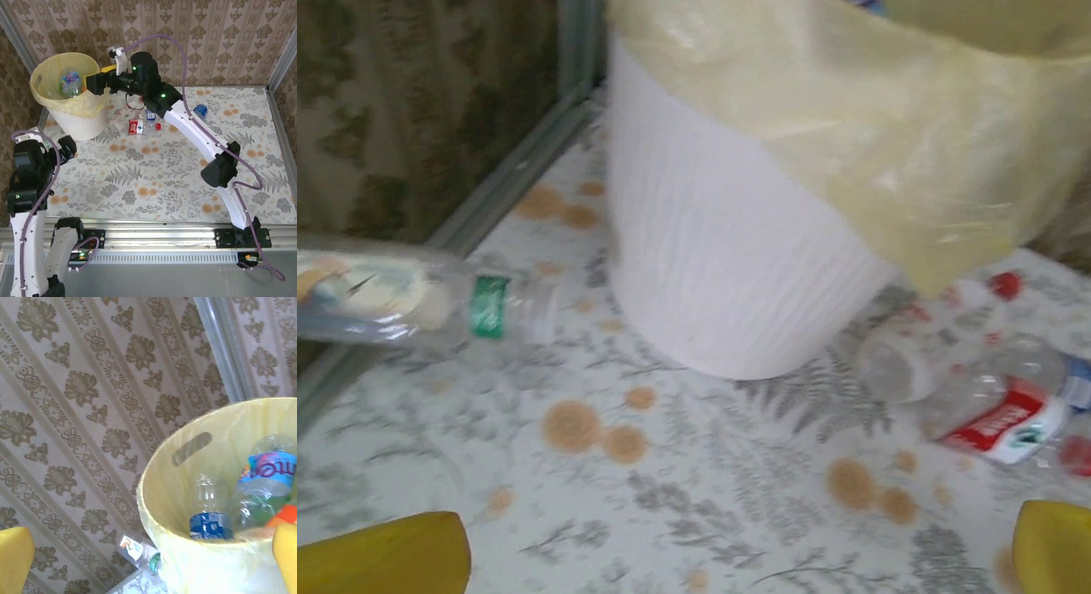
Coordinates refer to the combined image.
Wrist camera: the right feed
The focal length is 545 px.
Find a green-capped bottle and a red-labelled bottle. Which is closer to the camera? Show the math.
Green-capped bottle: pixel (389, 292), depth ≈ 28.9 cm
Red-labelled bottle: pixel (1007, 414), depth ≈ 41.9 cm
Comparison: 28.9 < 41.9
Answer: green-capped bottle
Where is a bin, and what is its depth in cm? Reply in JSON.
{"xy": [736, 266], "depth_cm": 31.2}
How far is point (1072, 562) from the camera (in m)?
0.077
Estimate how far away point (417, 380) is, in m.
0.378
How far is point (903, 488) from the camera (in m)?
0.432
